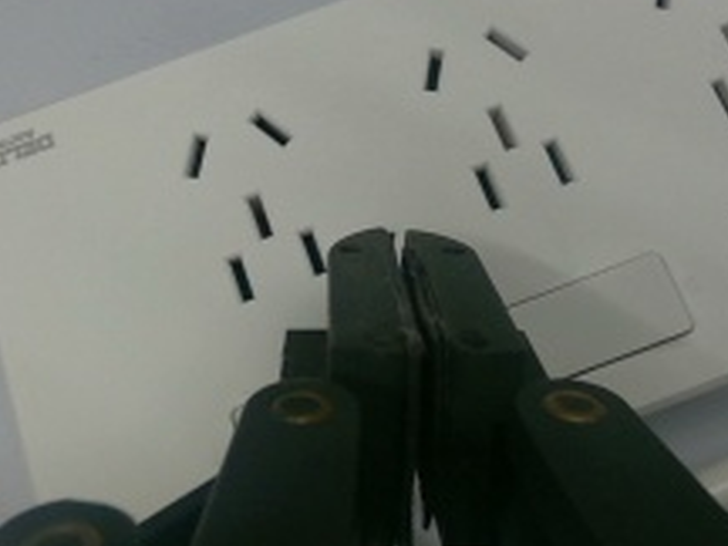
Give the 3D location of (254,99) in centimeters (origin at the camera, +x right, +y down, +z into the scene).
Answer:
(-1.9, -3.1, 12.8)

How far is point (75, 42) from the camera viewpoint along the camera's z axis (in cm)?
15.9

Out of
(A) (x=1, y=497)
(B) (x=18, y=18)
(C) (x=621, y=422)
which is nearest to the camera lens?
(C) (x=621, y=422)

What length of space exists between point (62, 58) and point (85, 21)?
0.01 metres

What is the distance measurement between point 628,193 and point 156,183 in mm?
80

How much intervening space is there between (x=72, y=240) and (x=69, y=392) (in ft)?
0.08

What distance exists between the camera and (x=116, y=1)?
0.16m

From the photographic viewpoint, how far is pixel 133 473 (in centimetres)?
11.4

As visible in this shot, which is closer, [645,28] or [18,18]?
[645,28]

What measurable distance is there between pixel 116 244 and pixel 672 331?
0.301ft

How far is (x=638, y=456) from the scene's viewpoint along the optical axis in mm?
65

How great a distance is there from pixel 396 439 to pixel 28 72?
0.13 m

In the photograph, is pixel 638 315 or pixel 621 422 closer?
pixel 621 422

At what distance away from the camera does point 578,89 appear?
0.417ft

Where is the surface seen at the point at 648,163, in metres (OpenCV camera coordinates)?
(0.048, -0.018, 0.124)

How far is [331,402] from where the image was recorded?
0.239 ft

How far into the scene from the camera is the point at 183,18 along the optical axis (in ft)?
0.53

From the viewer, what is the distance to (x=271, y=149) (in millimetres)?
126

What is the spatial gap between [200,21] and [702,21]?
10.1 centimetres

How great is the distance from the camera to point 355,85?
0.13m

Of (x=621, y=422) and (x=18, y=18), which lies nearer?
(x=621, y=422)

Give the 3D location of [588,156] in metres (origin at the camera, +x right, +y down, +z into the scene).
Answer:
(0.038, -0.020, 0.124)

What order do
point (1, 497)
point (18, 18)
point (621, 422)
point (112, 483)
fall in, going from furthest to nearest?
point (18, 18) → point (1, 497) → point (112, 483) → point (621, 422)
